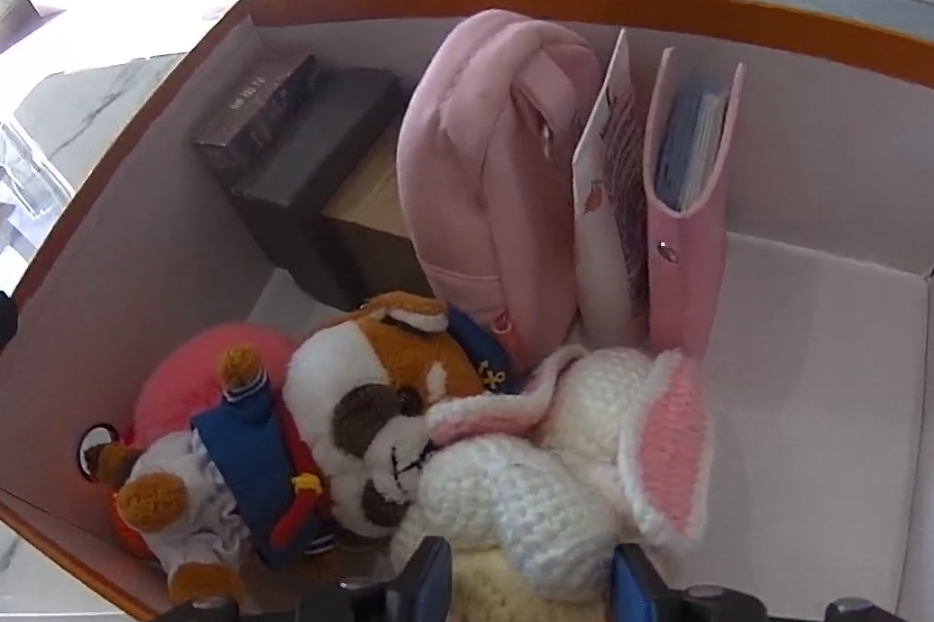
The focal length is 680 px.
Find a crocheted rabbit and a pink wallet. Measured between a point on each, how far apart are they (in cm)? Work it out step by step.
Crocheted rabbit: at (544, 462), depth ≈ 14.7 cm
Pink wallet: at (685, 242), depth ≈ 16.6 cm
Offset across the image ≈ 6.5 cm
Depth offset = 16.6 - 14.7 = 1.9 cm
Total distance = √(offset across the image² + depth offset²) = √(6.5² + 1.9²) = 6.8 cm
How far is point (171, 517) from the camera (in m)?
0.163
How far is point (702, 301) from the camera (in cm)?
20.3
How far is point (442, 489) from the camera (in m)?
0.145
